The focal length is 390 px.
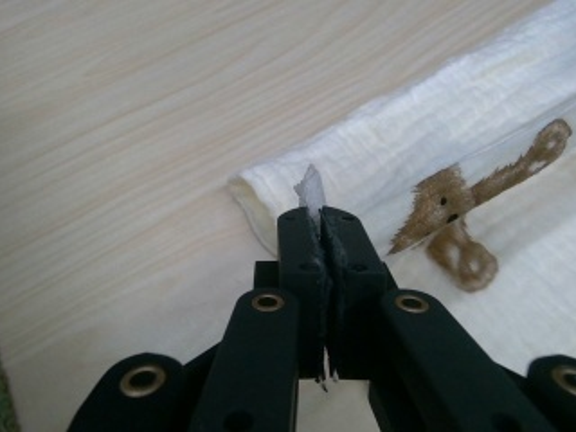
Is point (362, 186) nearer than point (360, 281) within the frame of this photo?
No

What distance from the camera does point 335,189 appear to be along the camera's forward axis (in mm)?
193

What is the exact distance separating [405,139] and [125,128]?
157 millimetres

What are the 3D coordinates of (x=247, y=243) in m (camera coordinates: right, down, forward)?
(-0.019, 0.013, 0.181)

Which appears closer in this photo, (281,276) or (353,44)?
(281,276)

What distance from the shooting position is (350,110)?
0.723 feet

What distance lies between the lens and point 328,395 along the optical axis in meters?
0.147

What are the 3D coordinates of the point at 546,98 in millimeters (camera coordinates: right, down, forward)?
(139, -64, 212)

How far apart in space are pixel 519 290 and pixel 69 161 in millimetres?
231

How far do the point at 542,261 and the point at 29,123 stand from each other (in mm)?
282

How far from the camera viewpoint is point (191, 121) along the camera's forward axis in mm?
223

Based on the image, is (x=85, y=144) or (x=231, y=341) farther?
(x=85, y=144)

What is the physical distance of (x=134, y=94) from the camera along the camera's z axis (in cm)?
23.8

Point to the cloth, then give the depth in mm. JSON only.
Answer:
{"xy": [477, 117], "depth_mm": 208}

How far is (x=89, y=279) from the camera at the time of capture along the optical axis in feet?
0.580

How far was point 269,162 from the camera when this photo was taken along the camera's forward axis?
201 mm

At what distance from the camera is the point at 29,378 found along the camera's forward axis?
0.512 ft

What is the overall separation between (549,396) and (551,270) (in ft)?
0.443
